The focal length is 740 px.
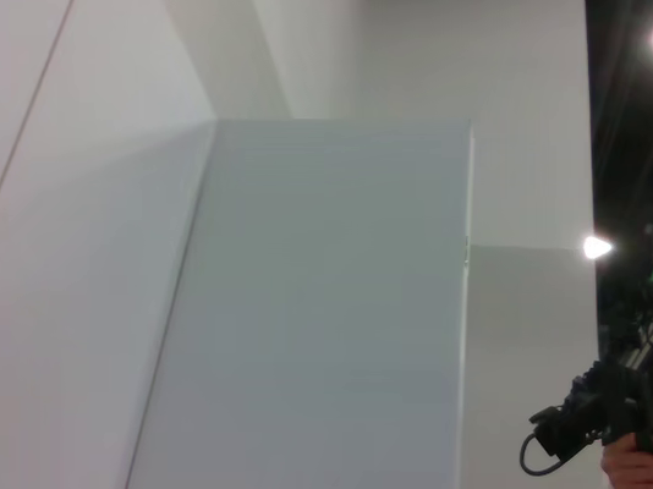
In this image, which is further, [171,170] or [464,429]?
[464,429]

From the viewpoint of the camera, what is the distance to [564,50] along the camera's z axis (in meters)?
2.381

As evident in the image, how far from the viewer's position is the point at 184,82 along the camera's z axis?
100.9cm

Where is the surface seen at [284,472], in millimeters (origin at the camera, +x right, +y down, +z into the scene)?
(-49, 266, 864)

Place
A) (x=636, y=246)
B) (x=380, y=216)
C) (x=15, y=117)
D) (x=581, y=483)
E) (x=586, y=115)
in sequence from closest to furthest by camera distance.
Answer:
(x=15, y=117)
(x=380, y=216)
(x=581, y=483)
(x=586, y=115)
(x=636, y=246)

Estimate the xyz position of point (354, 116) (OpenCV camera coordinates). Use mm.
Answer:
(87, -406, 2372)

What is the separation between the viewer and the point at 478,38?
2.450m

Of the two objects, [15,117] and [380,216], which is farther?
[380,216]

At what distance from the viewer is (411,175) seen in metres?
1.036

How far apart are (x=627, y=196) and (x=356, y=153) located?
4060mm

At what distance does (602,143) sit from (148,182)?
3832 mm

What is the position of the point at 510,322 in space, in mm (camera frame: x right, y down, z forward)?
(481, 204, 1957)

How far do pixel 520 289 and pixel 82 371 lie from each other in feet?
4.761

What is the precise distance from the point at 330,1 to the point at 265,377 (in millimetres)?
1425

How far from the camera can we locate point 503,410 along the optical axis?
1847 mm

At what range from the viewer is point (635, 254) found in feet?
16.819

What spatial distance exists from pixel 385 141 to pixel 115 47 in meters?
0.409

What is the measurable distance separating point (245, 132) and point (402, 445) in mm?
515

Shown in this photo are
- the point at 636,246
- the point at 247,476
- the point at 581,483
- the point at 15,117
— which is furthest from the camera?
the point at 636,246

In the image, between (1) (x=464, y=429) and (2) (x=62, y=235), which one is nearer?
(2) (x=62, y=235)

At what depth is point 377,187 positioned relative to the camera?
40.63 inches

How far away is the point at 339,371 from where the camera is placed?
2.997ft

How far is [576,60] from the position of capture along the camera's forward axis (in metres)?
2.357
